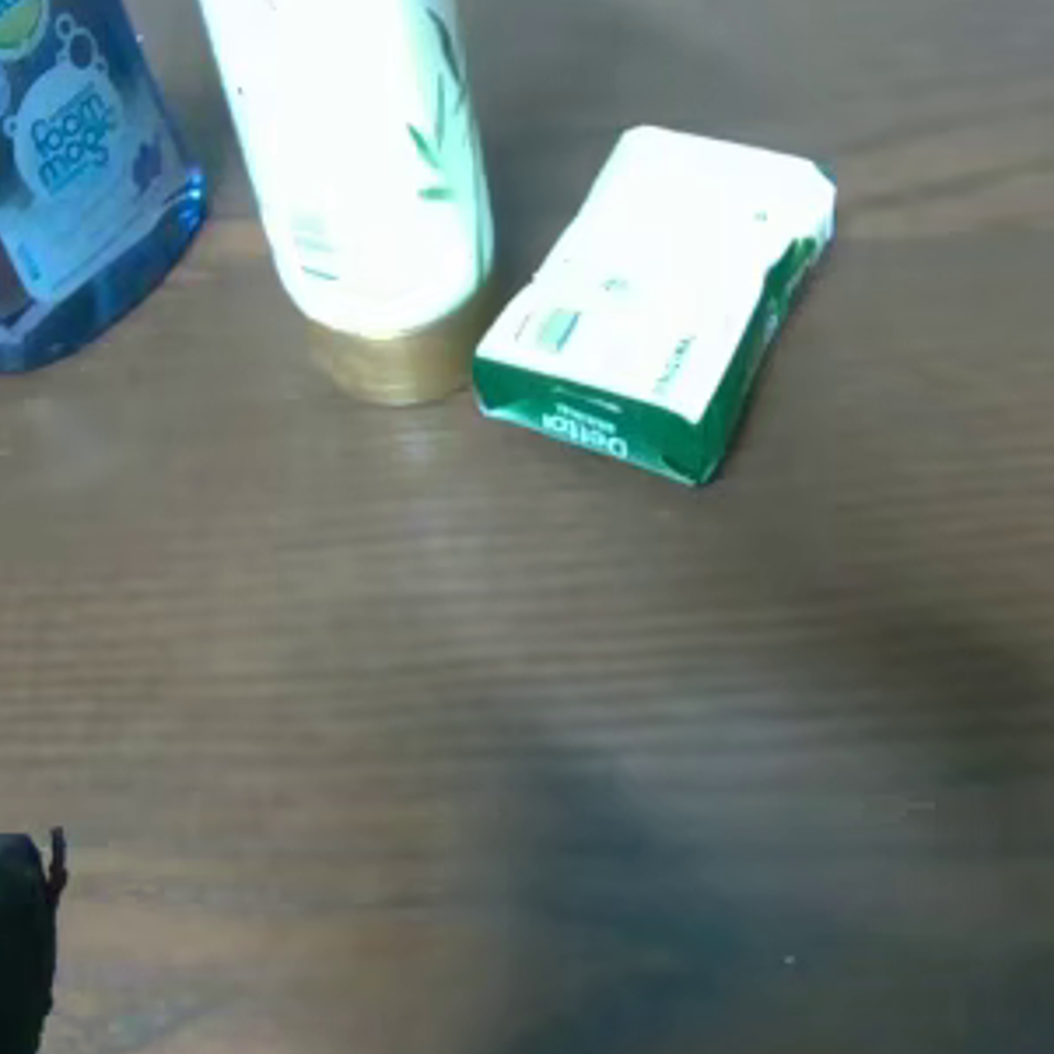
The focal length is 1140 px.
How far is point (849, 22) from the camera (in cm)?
35.2
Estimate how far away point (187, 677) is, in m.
0.231
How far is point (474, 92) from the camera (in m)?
0.339
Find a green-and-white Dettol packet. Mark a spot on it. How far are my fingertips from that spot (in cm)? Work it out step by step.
Where the fingertips would meet: at (600, 938), depth ≈ 9.5 cm
Green-and-white Dettol packet: at (618, 362), depth ≈ 23.8 cm
Ahead = object depth - fingertip depth = 23.8 - 9.5 = 14.3 cm
Right of the fingertips ≈ 0.3 cm
Down from the fingertips ≈ -6.8 cm
Distance = √(ahead² + right² + down²) = √(14.3² + 0.3² + (-6.8)²) = 15.8 cm
